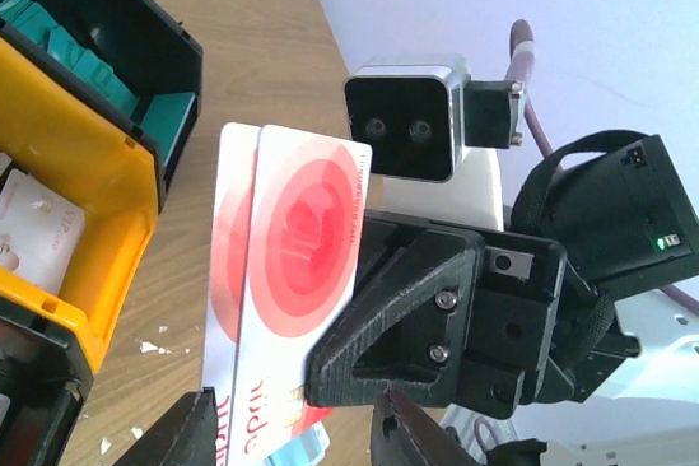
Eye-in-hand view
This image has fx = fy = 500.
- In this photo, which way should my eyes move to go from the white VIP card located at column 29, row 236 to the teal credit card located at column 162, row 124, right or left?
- Right
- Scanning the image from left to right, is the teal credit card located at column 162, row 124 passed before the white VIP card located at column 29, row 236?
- No
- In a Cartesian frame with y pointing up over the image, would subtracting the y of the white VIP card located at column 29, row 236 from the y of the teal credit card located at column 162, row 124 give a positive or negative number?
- Positive
